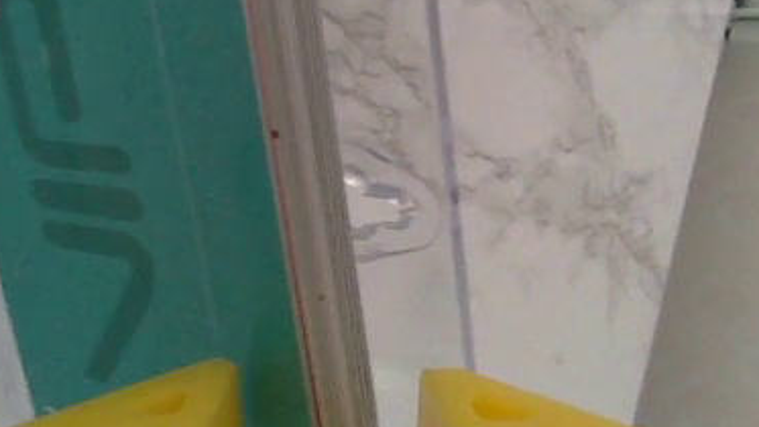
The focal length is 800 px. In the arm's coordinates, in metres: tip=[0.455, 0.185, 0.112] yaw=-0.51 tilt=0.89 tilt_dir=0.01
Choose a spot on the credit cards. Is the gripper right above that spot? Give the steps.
Credit cards: pixel (125, 212)
Going straight down, the gripper lands at: (332, 404)
Offset right in the image ≈ -0.019 m
Offset up in the image ≈ 0.023 m
Image right, in the arm's axes = (cos(yaw), sin(yaw)) = (cos(-0.51), sin(-0.51)) = (0.873, -0.488)
Image up, in the arm's axes = (-sin(yaw), cos(yaw)) = (0.488, 0.873)
Move = offset right · image right + offset up · image up = -0.019 · (0.873, -0.488) + 0.023 · (0.488, 0.873) = (-0.005, 0.029) m
Goal = tip + move = (0.455, 0.185) + (-0.005, 0.029) = (0.450, 0.214) m
Length of the move = √((-0.005)² + 0.029²) = 0.029 m
Lined up (within 0.02 m)? 0.029 ≥ 0.02, so no
